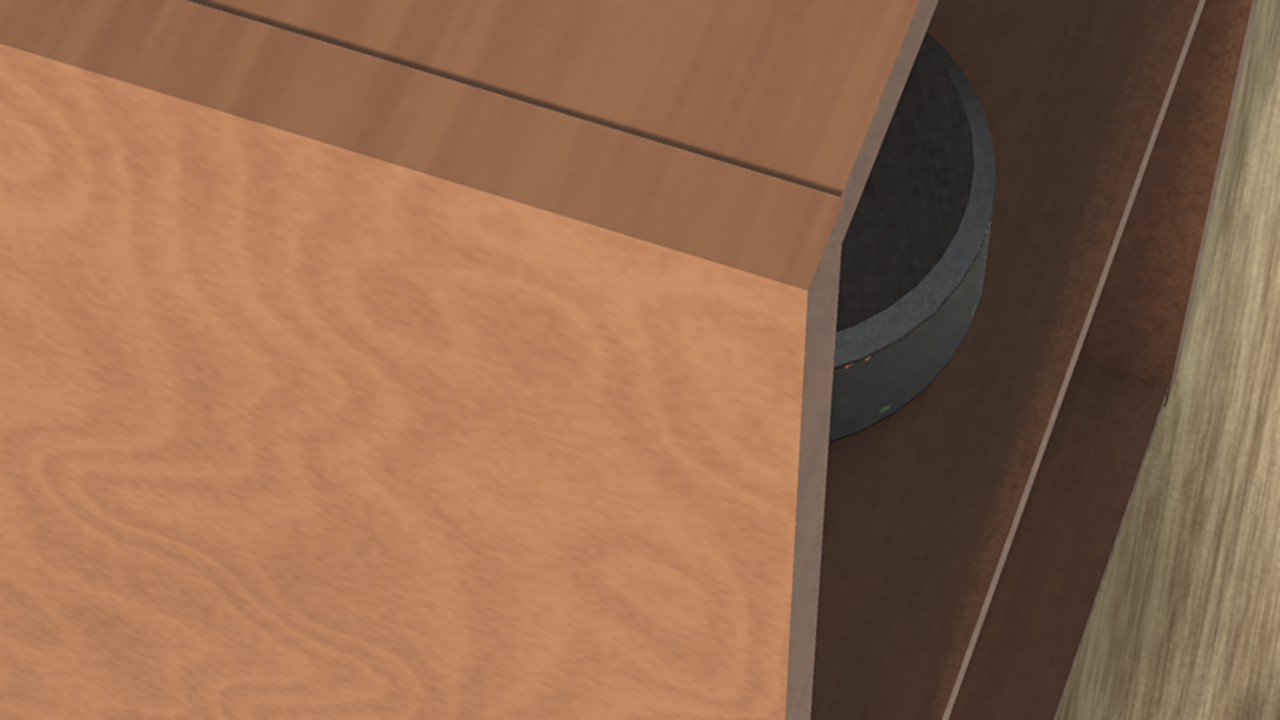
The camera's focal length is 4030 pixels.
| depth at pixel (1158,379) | 105.2 centimetres. |
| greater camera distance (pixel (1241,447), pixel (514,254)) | Pixel (1241,447). |
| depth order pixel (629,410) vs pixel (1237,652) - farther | Pixel (1237,652). |
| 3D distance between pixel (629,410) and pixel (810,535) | 3.3 centimetres. |
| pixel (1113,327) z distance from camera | 103.8 centimetres. |
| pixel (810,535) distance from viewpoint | 43.9 centimetres. |
